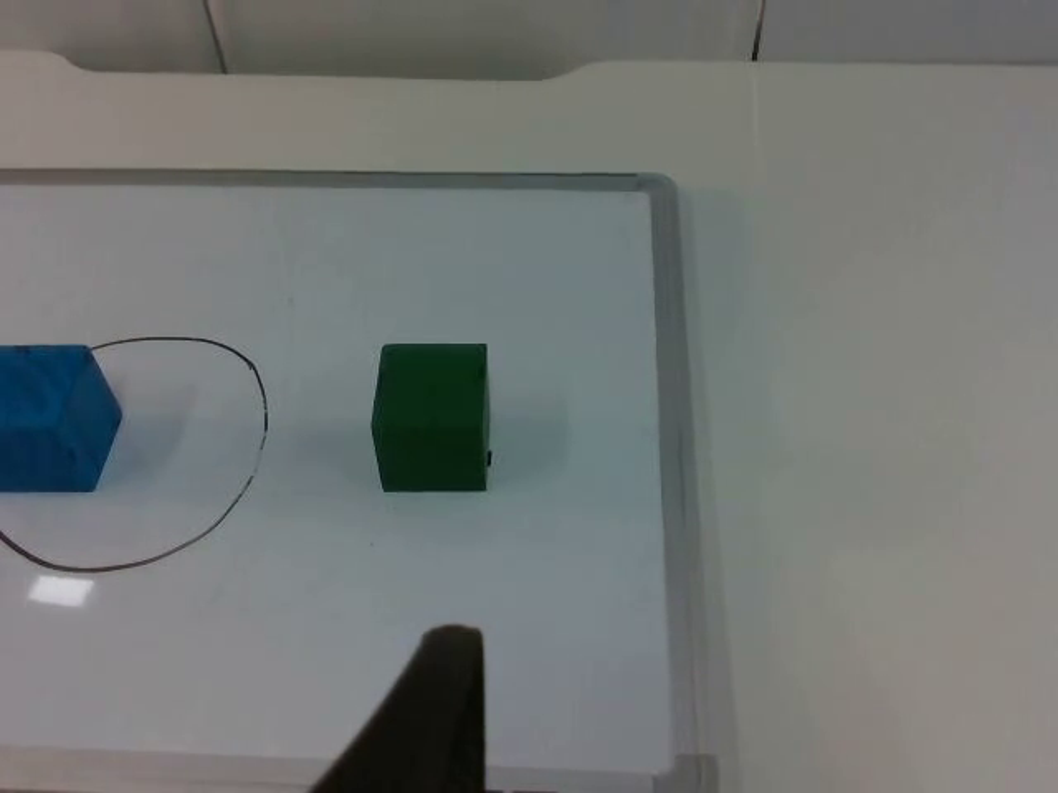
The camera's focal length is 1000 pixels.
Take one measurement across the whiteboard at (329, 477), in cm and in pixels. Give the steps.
True span ≈ 26.5 cm
Opposite edges: (104, 477), (660, 477)
Span in pixels = 660 - 104 = 556 px
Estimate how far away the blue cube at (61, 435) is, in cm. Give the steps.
True span ≈ 6.7 cm
Opposite edges: (61, 346), (61, 491)
Span in pixels = 491 - 346 = 145 px
Distance = focal length × true span / span in pixels = 1000 × 6.7 / 145 = 46.2 cm
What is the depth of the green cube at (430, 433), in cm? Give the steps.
True span ≈ 6.8 cm
Opposite edges: (430, 344), (430, 489)
Span in pixels = 489 - 344 = 145 px
Distance = focal length × true span / span in pixels = 1000 × 6.8 / 145 = 46.9 cm
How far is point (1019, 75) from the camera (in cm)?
70.0
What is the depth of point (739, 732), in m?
0.40
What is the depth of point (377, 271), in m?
0.58
